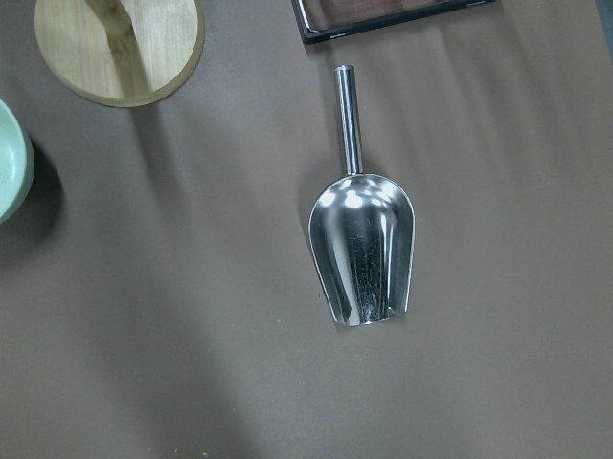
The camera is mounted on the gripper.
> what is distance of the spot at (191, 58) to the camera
411 millimeters
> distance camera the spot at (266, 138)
426 millimeters
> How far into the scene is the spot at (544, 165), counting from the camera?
457 millimeters
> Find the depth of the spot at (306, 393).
427 millimeters
